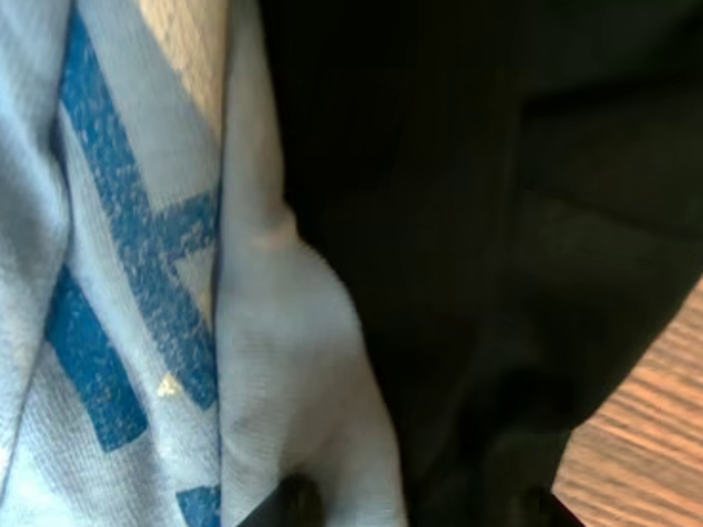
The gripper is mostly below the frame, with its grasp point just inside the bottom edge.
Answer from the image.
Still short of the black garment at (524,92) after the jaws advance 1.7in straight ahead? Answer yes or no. no
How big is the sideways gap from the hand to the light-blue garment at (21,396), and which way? left by 5.4cm
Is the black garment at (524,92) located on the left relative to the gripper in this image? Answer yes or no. no
